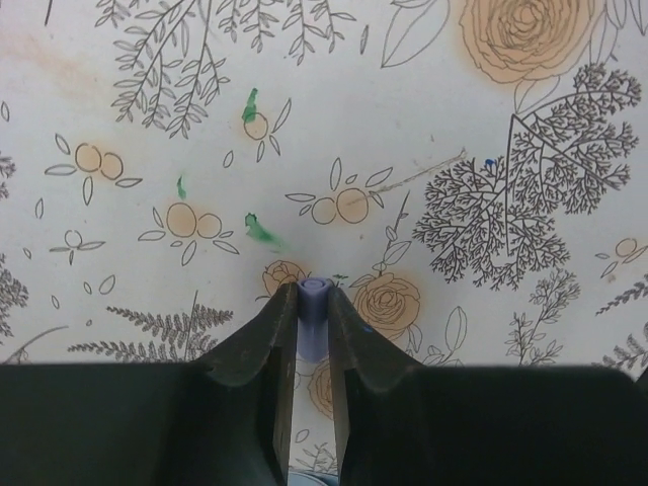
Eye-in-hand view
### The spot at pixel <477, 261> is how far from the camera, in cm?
~14.6 centimetres

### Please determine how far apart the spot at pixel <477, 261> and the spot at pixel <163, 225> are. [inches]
~4.5 inches

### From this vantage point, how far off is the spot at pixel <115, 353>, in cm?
~16.3 centimetres

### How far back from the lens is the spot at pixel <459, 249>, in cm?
~14.5 centimetres

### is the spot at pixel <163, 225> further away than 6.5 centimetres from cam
Yes

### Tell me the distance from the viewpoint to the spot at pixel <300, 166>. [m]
~0.134 metres

